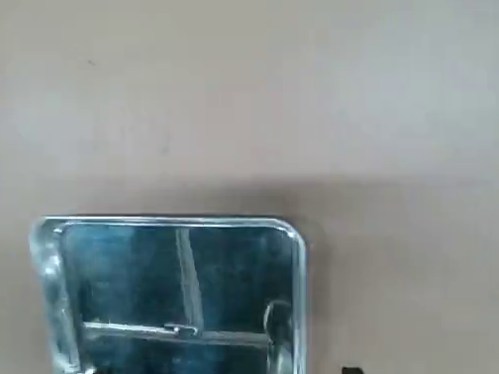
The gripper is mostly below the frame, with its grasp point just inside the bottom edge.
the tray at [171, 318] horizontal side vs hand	left
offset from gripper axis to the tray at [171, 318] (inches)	left: 2.8 / down: 2.0
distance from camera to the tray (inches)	14.9
